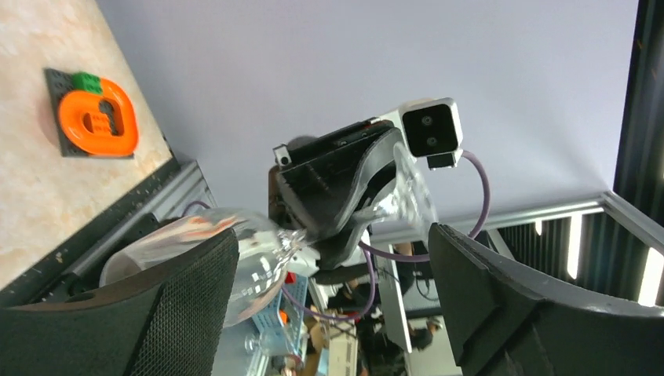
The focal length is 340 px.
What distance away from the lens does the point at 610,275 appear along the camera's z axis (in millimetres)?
2641

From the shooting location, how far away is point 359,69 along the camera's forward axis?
2.246 ft

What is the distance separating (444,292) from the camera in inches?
4.96

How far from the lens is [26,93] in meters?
0.455

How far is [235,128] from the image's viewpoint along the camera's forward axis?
772mm

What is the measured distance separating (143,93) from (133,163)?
210 millimetres

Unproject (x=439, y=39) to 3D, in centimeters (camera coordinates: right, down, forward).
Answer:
(20.6, -28.3, 64.1)

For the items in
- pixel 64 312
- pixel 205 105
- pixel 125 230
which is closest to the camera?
pixel 64 312

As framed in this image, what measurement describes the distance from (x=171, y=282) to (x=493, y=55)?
71.4 centimetres

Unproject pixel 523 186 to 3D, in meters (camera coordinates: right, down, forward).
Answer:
(0.440, -0.004, 0.767)

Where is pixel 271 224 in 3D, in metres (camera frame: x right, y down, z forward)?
(-0.035, 0.021, 0.198)

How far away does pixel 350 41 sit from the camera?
0.662m

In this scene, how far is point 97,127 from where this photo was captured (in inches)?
20.51

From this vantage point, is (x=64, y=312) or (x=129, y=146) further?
(x=129, y=146)

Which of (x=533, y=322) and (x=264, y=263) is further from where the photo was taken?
(x=264, y=263)

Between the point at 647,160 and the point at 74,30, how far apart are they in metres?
2.769

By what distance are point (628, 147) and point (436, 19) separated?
231.3cm

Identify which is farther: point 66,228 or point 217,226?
point 66,228

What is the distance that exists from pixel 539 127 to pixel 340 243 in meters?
0.686

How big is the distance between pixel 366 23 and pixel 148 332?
672 mm

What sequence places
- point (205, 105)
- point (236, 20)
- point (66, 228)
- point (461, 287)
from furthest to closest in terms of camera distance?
point (205, 105), point (236, 20), point (66, 228), point (461, 287)

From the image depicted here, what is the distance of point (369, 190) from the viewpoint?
9.06 inches

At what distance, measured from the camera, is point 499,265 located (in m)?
0.095
